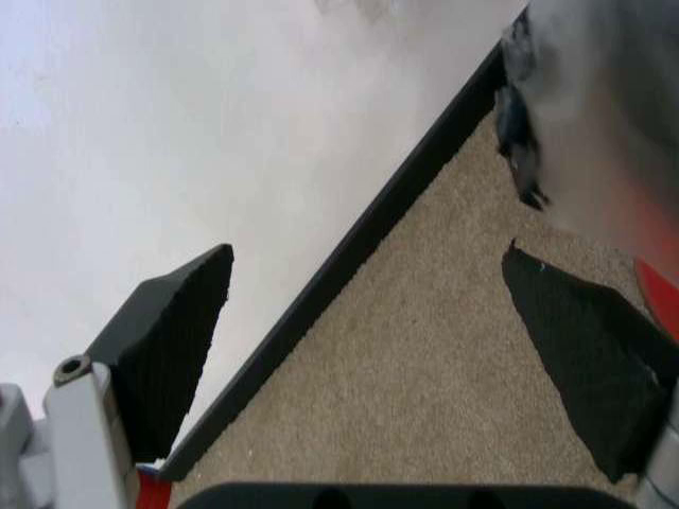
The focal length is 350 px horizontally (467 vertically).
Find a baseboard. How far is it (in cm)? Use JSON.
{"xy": [350, 256], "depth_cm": 49.6}
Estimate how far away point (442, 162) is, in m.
0.465
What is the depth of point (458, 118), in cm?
44.1
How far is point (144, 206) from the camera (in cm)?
38.0
